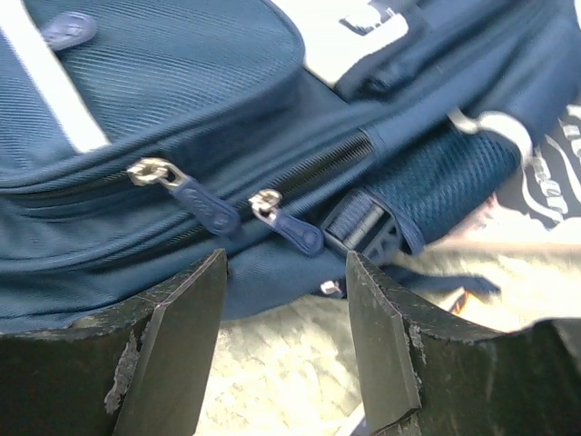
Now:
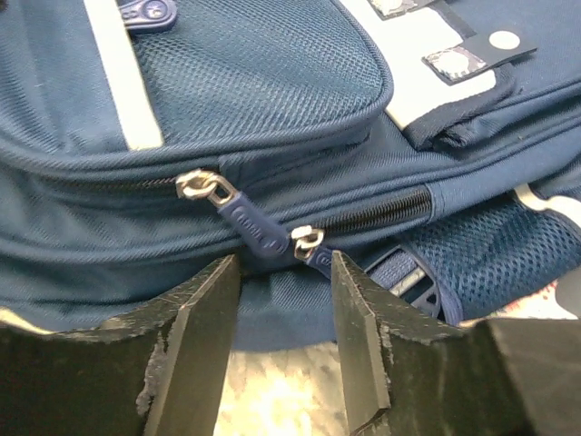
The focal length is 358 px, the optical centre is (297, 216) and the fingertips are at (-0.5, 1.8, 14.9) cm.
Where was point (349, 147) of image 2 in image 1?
[283, 111]
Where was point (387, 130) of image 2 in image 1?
[314, 89]
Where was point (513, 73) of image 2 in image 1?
[421, 15]
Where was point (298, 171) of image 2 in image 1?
[240, 143]
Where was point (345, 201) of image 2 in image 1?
[290, 159]
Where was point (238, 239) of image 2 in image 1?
[194, 218]
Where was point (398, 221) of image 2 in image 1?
[343, 166]
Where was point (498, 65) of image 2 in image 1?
[407, 11]
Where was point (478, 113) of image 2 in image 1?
[396, 57]
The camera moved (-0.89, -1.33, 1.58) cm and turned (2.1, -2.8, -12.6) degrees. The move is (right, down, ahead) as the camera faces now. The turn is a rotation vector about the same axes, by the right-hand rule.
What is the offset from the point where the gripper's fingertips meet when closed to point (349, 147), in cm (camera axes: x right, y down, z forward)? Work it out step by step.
In image 1: (283, 111)
Lens distortion: small
Corrected for the turn = (283, 111) rotated by (-2.1, 2.8, 12.6) degrees = (322, 126)
Disparity in x = 322 - 349 = -27 px
Pixels from centre = 322 - 297 = 25 px
Depth = (focal length * move right - pixels from centre * move ahead) / disparity = (358 * (-0.89) - 25 * 1.58) / (-27) = (-318.62 - 39.5) / (-27) = -358.12 / (-27) = 13.3 cm
Right of the camera = (x - centre x) * depth / focal length = (349 - 297) * 13.3 / 358 = 1.9 cm
Down from the camera = (y - centre y) * depth / focal length = (147 - 216) * 13.3 / 358 = -2.6 cm
Offset = (right, down, depth) - fingertips = (1.9, -2.6, 13.3) - (-0.5, 1.8, 14.9) = (2.4, -4.4, -1.6) cm
Between the fingers? no
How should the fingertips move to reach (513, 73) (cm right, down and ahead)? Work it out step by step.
In image 1: (421, 15)
Lens distortion: small
Corrected for the turn = (421, 15) rotated by (-2.1, 2.8, 12.6) degrees = (478, 61)
Disparity in x = 478 - 513 = -35 px
Pixels from centre = 478 - 297 = 181 px
Depth = (focal length * move right - pixels from centre * move ahead) / disparity = (358 * (-0.89) - 181 * 1.58) / (-35) = (-318.62 - 285.98) / (-35) = -604.6 / (-35) = 17.3 cm
Right of the camera ~ 10.6 cm
Down from the camera ~ -7.0 cm
Offset = (right, down, depth) - fingertips = (10.6, -7.0, 17.3) - (-0.5, 1.8, 14.9) = (11.1, -8.8, 2.4) cm
Between the fingers? no
